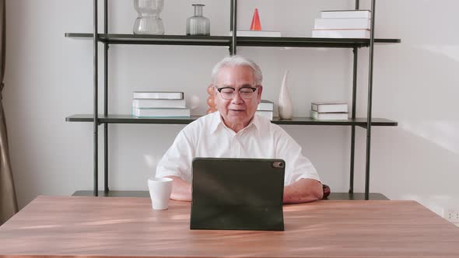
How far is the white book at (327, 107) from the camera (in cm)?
316.8
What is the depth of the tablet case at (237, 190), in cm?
159.2
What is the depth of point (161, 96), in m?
3.096
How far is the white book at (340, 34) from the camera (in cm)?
308.0
